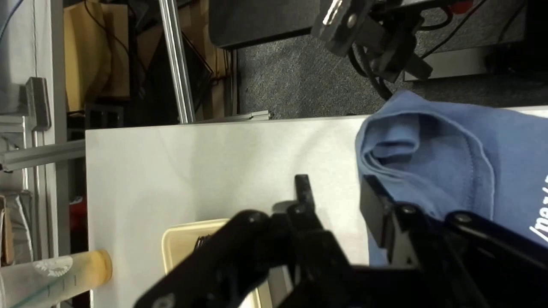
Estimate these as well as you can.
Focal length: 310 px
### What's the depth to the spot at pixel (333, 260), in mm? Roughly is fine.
90 mm

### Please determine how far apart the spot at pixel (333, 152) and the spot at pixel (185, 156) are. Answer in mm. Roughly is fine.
247 mm

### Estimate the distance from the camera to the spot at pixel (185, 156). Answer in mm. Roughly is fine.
463 mm

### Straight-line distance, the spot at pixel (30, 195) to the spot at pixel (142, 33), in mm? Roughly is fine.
1389 mm

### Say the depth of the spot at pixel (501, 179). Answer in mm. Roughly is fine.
217 mm

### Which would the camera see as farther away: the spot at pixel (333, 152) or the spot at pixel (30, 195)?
the spot at pixel (30, 195)

